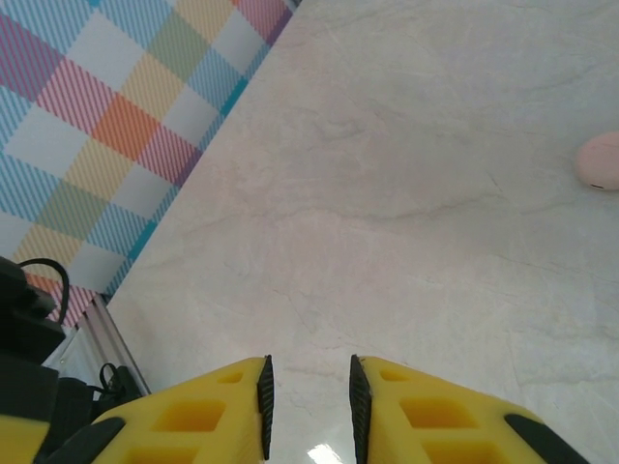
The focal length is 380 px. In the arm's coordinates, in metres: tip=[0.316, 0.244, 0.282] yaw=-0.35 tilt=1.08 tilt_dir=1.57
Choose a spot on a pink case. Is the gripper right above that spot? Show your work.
Pink case: at (600, 159)
Going straight down, the gripper lands at: (499, 423)
Error right in the picture ≈ 0.125 m
Error up in the picture ≈ 0.186 m
Picture right, in the arm's axes = (cos(yaw), sin(yaw)) = (cos(-0.35), sin(-0.35)) = (0.939, -0.343)
Picture up, in the arm's axes = (-sin(yaw), cos(yaw)) = (0.343, 0.939)
Move = error right · picture right + error up · picture up = 0.125 · (0.939, -0.343) + 0.186 · (0.343, 0.939) = (0.181, 0.132) m
Goal = tip + move = (0.316, 0.244) + (0.181, 0.132) = (0.497, 0.376) m
Length of the move = √(0.181² + 0.132²) = 0.224 m
Lined up (within 0.02 m)? 0.224 ≥ 0.02, so no
